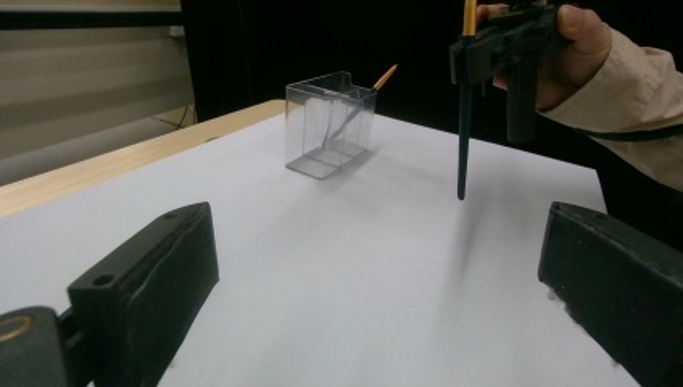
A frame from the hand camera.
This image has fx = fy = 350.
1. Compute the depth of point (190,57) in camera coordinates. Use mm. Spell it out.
One thousand two hundred forty-three millimetres.
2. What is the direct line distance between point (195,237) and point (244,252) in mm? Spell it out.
Two hundred twenty-seven millimetres.
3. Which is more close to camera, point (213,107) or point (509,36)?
Point (509,36).
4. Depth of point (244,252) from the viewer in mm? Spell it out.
Two hundred ninety-five millimetres.
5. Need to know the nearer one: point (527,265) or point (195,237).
Point (195,237).
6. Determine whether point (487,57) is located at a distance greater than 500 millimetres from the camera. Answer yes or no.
No.
